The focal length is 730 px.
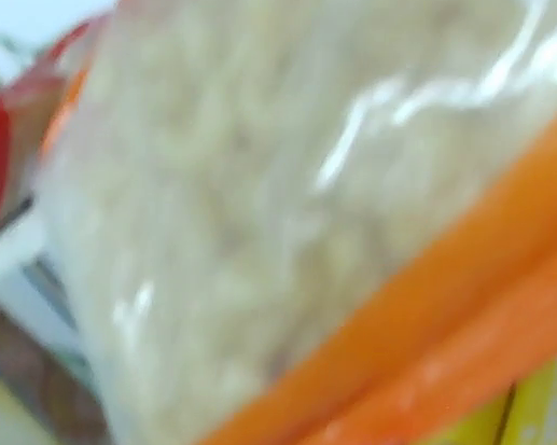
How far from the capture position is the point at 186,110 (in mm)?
158

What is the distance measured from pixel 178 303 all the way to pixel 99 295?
0.033 meters

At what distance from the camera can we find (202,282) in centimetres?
14.6

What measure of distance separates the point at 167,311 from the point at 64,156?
6.5cm

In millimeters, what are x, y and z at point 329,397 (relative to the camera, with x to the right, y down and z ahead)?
(9, 30, 121)

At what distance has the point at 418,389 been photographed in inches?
4.34

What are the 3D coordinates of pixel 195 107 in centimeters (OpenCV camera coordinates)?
(-1.8, -2.5, 15.6)

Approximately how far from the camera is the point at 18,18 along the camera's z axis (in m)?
0.693

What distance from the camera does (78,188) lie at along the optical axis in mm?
185

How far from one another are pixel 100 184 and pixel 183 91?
0.035 meters

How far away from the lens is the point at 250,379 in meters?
0.133

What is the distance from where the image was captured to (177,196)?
15.6 centimetres

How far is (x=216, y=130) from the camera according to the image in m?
0.150

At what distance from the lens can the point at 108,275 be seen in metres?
0.172

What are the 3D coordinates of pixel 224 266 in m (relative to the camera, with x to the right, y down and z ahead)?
(-0.011, 0.009, 0.142)
